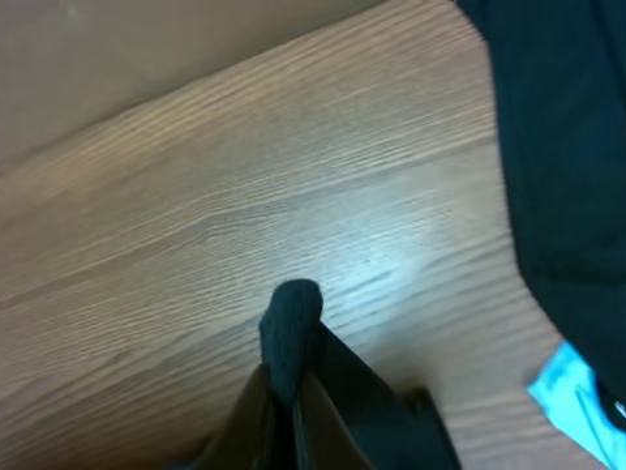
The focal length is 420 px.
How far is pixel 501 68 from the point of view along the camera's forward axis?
15.16 inches

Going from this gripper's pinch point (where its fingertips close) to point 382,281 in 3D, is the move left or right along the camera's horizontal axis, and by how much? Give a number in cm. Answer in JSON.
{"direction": "right", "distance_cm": 6.7}

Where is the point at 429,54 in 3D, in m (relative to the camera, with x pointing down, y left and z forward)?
(-0.171, -0.109, 0.406)

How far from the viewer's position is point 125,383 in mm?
399

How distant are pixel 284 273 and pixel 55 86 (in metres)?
0.285

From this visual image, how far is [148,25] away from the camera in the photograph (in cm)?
36.2

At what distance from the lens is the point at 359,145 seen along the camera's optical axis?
0.401 metres

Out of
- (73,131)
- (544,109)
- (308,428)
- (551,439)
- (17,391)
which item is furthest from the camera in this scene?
(73,131)

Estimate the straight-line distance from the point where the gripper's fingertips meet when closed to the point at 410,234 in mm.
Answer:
300

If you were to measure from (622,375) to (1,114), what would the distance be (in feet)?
1.901

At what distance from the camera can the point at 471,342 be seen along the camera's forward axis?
0.353 m

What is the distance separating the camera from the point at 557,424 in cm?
33.0

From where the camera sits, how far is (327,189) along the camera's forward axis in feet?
1.308

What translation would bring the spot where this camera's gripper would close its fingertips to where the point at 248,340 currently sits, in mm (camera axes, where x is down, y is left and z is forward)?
(62, 53, 290)

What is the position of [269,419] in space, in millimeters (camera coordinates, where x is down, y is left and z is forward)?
(29, 7, 67)

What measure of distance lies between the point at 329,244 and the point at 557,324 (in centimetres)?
19.1

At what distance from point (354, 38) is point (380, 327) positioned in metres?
0.280

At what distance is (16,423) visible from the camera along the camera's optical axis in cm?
41.1

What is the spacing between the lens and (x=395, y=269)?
0.374 m

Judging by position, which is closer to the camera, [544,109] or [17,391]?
[544,109]

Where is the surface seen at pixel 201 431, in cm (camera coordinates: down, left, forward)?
(17.9, 10.2, 37.8)

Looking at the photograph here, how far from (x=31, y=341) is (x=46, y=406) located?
0.069m

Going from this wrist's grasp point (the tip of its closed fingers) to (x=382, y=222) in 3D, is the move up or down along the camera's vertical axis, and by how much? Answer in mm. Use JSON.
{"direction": "up", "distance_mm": 46}

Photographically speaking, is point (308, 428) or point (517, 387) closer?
point (308, 428)

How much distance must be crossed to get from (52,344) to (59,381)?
39 mm

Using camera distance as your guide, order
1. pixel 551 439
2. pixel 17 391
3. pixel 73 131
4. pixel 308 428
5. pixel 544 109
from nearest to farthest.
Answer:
pixel 308 428, pixel 551 439, pixel 544 109, pixel 17 391, pixel 73 131

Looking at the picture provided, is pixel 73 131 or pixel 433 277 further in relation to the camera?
pixel 73 131
